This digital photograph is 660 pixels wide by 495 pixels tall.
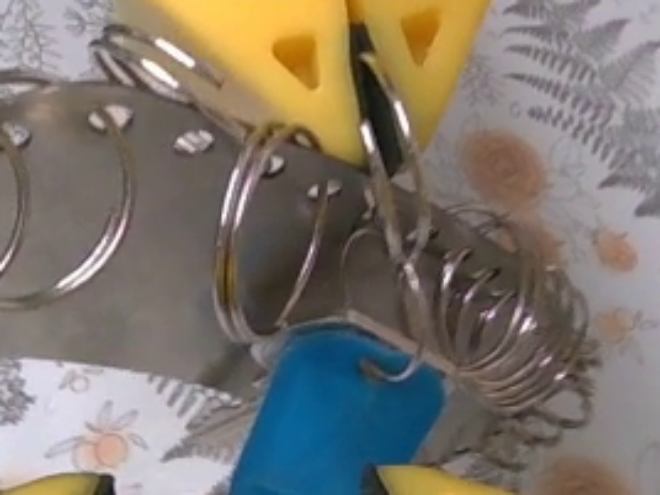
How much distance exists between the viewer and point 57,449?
30.5 cm

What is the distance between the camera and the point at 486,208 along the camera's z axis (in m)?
0.41

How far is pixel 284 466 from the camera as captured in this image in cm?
12.4

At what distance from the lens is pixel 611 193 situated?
43.6 cm

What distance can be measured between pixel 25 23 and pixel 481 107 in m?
0.20

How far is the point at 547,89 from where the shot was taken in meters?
0.46

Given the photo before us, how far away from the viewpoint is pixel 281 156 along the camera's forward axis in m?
0.10

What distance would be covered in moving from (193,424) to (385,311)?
22.3 cm

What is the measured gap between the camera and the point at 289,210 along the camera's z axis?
0.346ft

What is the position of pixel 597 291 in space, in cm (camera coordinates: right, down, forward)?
(10.6, 1.7, 40.4)

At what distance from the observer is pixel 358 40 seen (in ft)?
0.34

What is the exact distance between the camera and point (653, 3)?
519mm

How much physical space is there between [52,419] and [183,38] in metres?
0.23

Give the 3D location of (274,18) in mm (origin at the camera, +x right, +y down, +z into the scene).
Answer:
(-6, -24, 101)

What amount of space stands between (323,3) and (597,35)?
1.377 ft

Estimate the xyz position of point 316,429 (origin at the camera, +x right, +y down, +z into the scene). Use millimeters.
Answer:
(-2, 22, 120)

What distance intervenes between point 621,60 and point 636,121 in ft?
0.13
